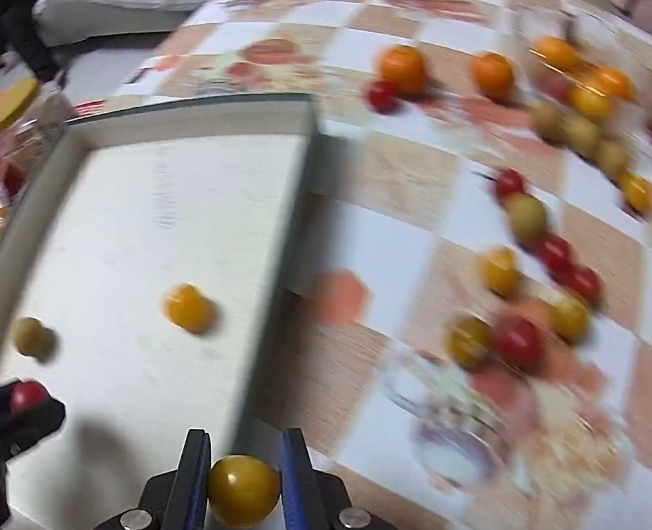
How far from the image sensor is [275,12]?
363 millimetres

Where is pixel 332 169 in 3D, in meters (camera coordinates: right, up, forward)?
(0.006, 0.059, 0.247)

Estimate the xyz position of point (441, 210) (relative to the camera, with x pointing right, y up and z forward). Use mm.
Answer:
(66, 32, 223)

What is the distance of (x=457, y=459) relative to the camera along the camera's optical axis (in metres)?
0.16

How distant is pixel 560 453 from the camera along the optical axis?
15.5cm

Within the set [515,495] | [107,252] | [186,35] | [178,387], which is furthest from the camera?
[186,35]

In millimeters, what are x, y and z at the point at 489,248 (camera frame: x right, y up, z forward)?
(89, 12, 209)

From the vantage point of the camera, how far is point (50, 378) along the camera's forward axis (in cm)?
19.5

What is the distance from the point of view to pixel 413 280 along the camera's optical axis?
0.20m

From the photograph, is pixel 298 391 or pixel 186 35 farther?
pixel 186 35

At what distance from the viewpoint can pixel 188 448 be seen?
97 mm

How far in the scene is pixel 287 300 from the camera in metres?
0.21

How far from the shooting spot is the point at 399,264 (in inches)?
8.28

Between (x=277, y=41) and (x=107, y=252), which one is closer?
(x=107, y=252)

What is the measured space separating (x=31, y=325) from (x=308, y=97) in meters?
0.22

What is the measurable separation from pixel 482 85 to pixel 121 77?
5.132 feet

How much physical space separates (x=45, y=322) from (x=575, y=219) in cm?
33.9

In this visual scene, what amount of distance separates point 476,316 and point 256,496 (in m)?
0.14

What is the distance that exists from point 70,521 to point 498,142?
346 mm

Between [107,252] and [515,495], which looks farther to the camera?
[107,252]

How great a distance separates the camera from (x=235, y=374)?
0.617ft

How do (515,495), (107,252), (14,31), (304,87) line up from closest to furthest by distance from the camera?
(515,495) → (107,252) → (304,87) → (14,31)

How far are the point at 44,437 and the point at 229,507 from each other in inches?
4.17
